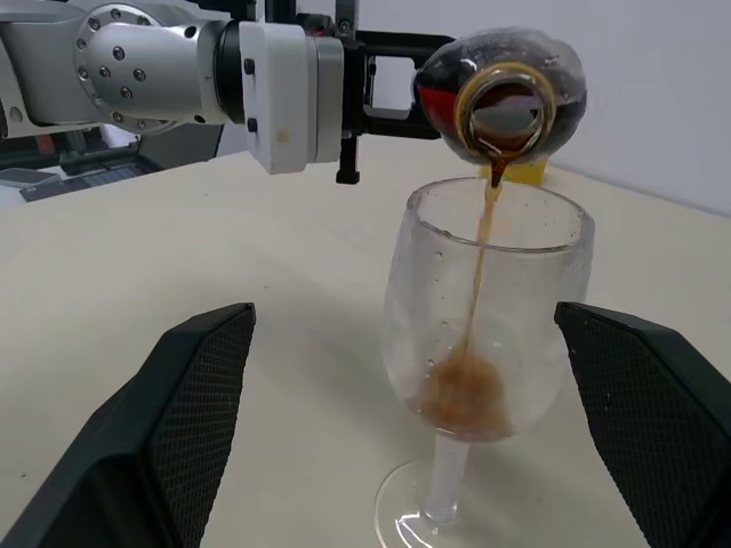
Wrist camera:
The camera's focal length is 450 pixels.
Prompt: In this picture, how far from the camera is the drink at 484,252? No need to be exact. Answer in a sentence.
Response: It's roughly 15cm from the lens.

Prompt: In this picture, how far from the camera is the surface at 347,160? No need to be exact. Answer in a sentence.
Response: It's roughly 23cm from the lens.

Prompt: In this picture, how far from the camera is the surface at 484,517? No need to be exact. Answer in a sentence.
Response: It's roughly 24cm from the lens.

